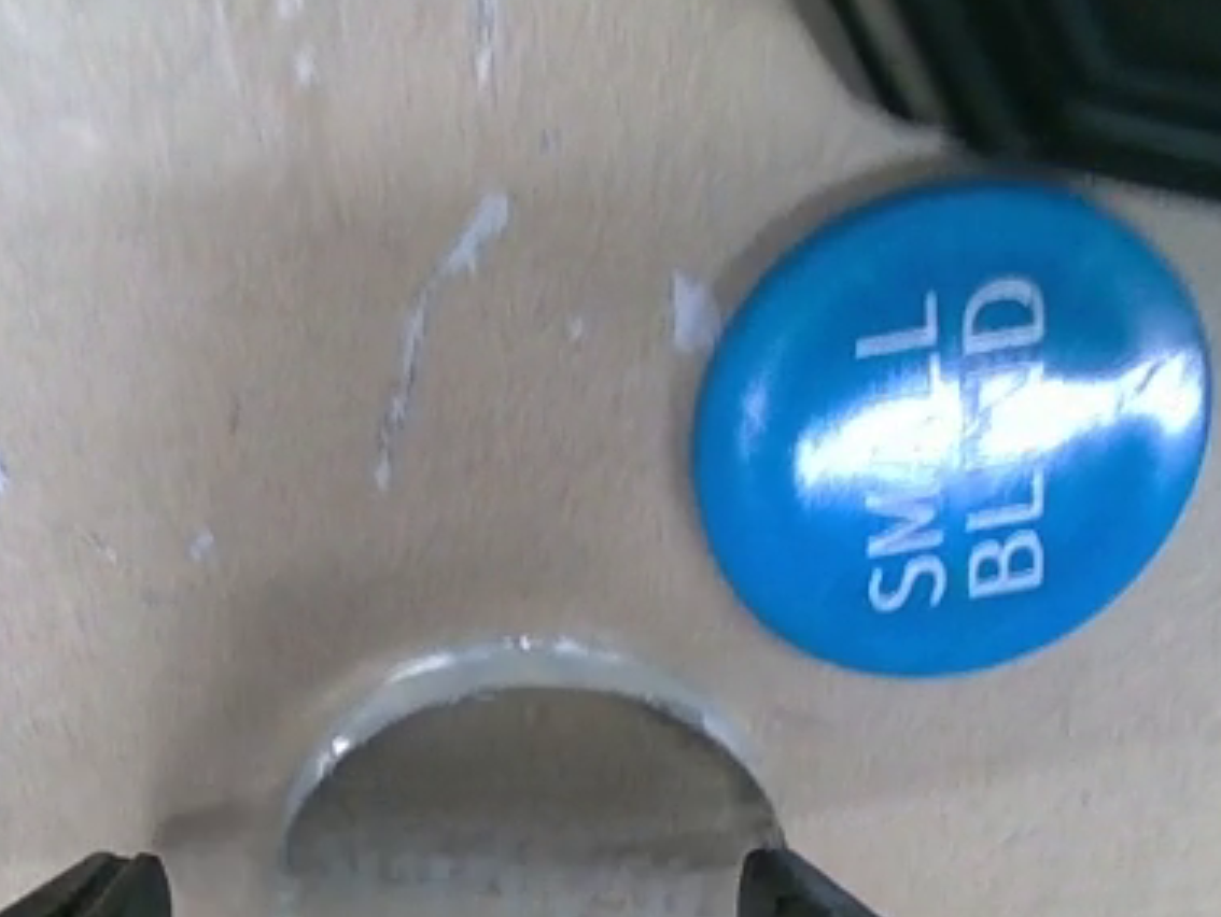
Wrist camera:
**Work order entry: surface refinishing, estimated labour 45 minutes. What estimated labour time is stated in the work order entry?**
45 minutes

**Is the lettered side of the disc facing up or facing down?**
Facing up

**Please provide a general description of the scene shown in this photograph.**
A glossy blue disc bearing the white words "SMALL BLIND" rests on a light brown surface marked with whitish scuffs. A round-edged, greyish object or opening is partly visible at the bottom, between two dark gripper tips. Part of a black object appears in the upper right corner.

**The blue button at (954,424) — how wide is it in reality (inches)? Answer in a sentence.**
My estimate is 2.0 inches.

